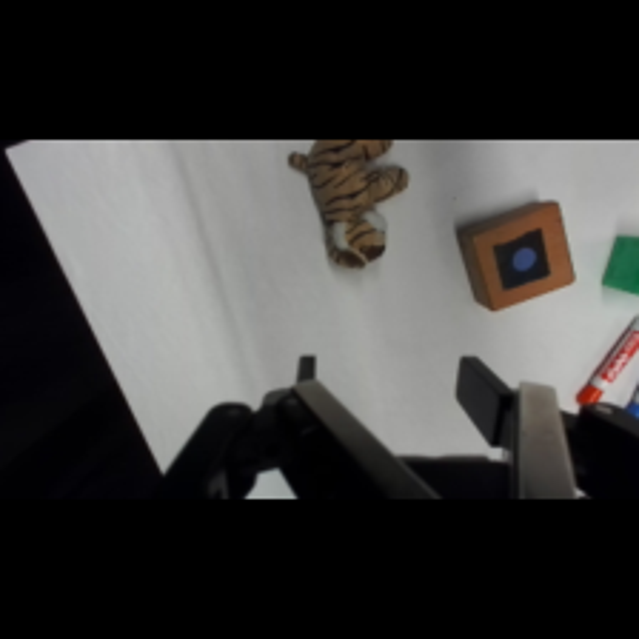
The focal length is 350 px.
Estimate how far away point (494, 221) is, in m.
0.359
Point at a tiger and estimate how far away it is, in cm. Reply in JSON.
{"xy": [343, 189], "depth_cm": 31.8}
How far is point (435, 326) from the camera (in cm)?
40.9
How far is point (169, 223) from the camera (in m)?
0.386
